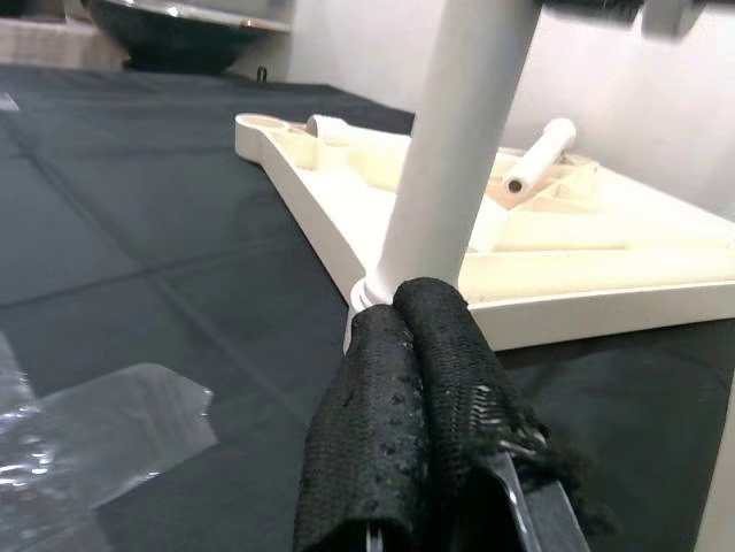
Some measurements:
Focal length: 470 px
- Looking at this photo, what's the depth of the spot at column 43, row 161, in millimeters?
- Approx. 346 millimeters
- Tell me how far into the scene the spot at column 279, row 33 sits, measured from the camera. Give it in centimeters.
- Approx. 98.9 centimeters
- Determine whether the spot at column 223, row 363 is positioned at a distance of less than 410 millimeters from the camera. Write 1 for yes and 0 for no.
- 1
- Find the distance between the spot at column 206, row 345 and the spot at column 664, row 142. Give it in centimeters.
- Approx. 68.5 centimeters
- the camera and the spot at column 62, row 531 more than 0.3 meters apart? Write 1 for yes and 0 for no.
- 0
